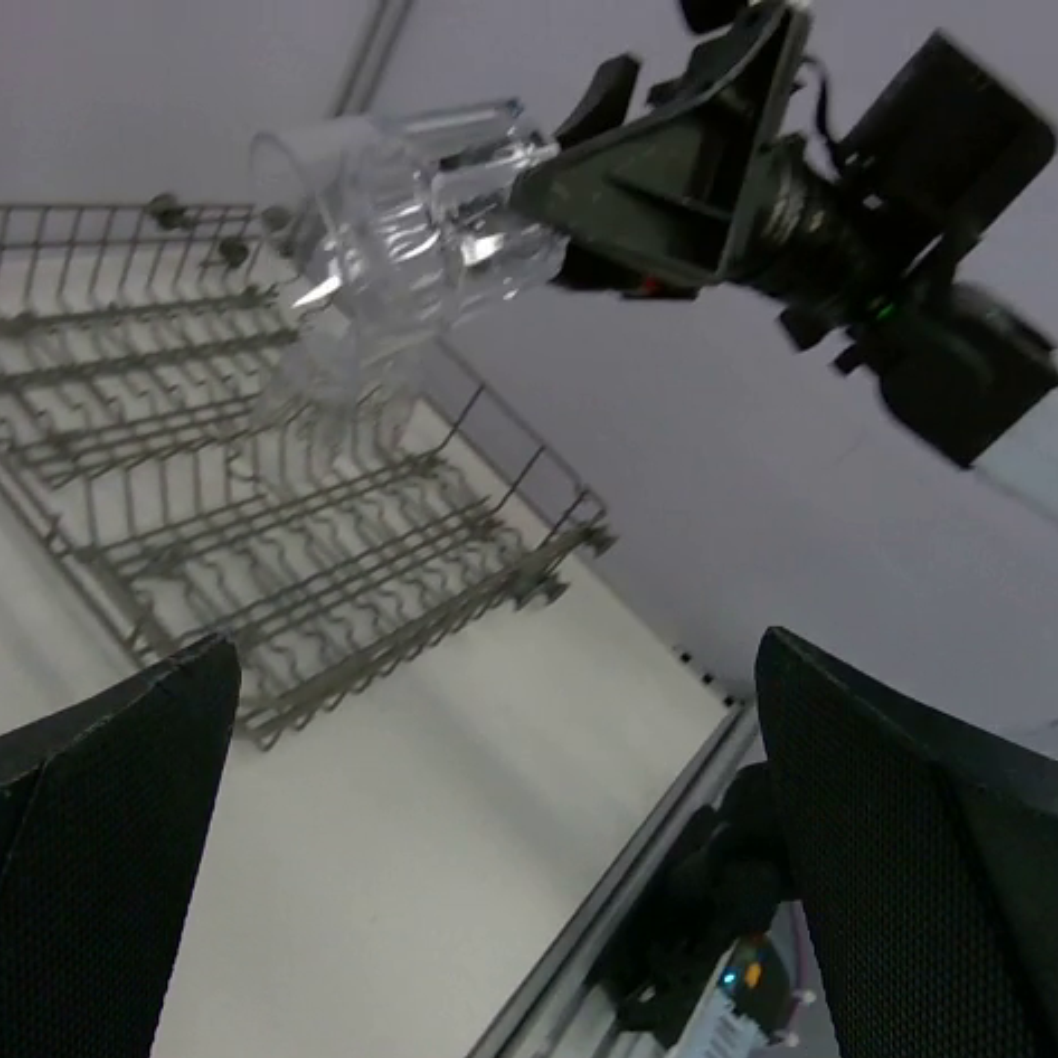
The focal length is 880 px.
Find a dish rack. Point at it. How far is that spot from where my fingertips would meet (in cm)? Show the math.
Where the fingertips would meet: at (488, 650), depth ~ 14.9 cm
Dish rack: at (95, 345), depth ~ 72.2 cm
Forward = object depth - fingertip depth = 72.2 - 14.9 = 57.3 cm
Right of the fingertips ~ -33.3 cm
Down from the fingertips ~ -18.0 cm
Total distance = sqrt(forward**2 + right**2 + down**2) = sqrt(57.3**2 + (-33.3)**2 + (-18.0)**2) = 68.7 cm
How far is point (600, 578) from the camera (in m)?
0.865
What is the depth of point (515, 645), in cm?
74.2
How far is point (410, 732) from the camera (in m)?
0.628
